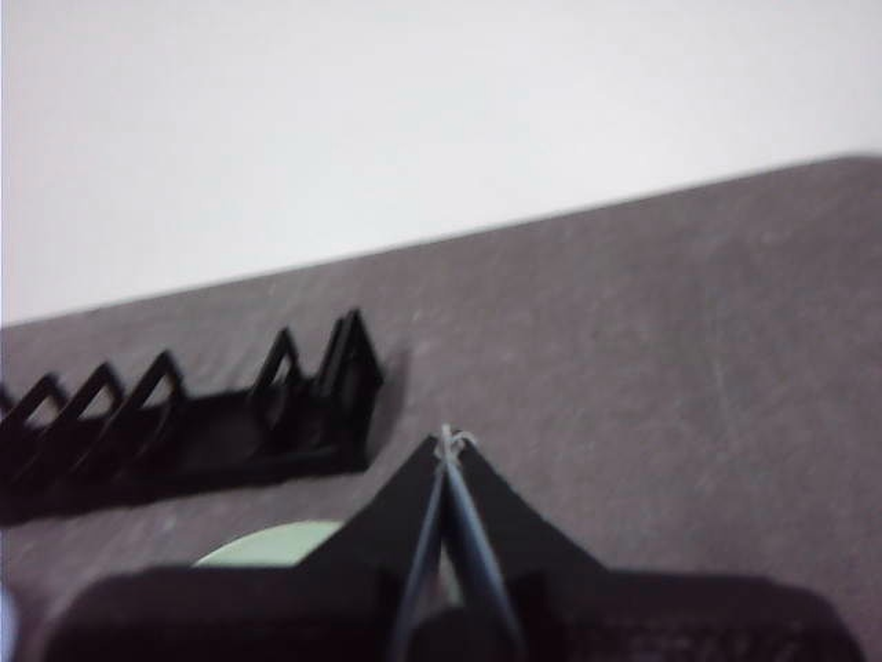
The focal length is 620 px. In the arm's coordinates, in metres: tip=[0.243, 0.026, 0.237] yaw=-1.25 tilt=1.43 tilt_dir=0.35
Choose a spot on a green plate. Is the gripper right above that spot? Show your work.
Green plate: pixel (269, 548)
Where the gripper would land: below the image
Gap right in the image ≈ -0.159 m
Gap up in the image ≈ 0.172 m
Image right, in the arm's axes = (cos(yaw), sin(yaw)) = (cos(-1.25), sin(-1.25)) = (0.315, -0.949)
Image up, in the arm's axes = (-sin(yaw), cos(yaw)) = (0.949, 0.315)
Move = gap right * image right + gap up * image up = -0.159 * (0.315, -0.949) + 0.172 * (0.949, 0.315) = (0.113, 0.205) m
Target = tip + move = (0.243, 0.026) + (0.113, 0.205) = (0.356, 0.231) m
Length of the move = sqrt(0.113^2 + 0.205^2) = 0.234 m
Lined up (within 0.02 m)? 0.234 >= 0.02, so no
